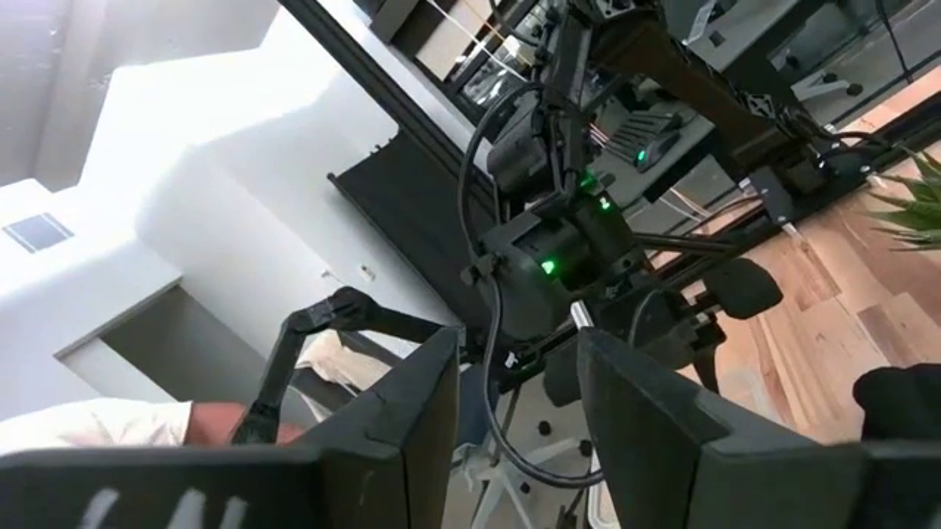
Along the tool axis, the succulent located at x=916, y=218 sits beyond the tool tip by 27.5 cm.
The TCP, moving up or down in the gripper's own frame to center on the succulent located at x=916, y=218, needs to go 4.3 cm down.
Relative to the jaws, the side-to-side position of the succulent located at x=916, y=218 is 34.0 cm to the right.
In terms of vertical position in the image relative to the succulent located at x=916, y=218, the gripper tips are further down.
